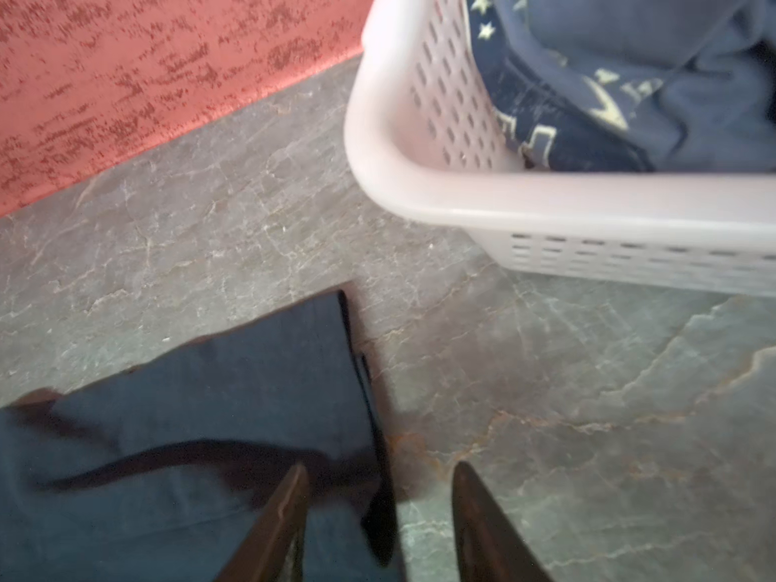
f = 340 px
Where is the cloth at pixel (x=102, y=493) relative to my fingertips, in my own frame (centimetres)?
15.2 left, 9.3 down, 6.2 forward
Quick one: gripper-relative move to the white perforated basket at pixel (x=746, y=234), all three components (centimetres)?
6.6 right, 7.0 up, 0.6 back
